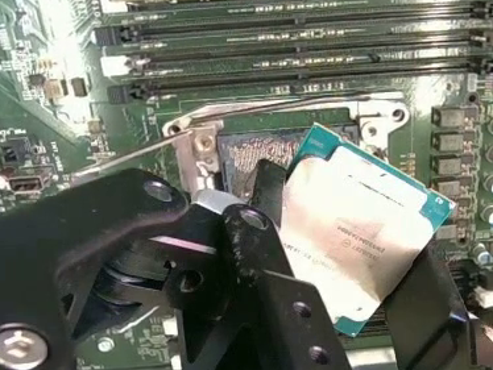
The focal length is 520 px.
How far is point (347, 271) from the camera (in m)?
0.150
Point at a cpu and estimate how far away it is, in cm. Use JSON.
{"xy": [357, 240], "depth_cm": 14.6}
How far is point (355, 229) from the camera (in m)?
0.145
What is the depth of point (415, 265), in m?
0.148
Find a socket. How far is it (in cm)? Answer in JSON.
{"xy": [239, 161], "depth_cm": 22.3}
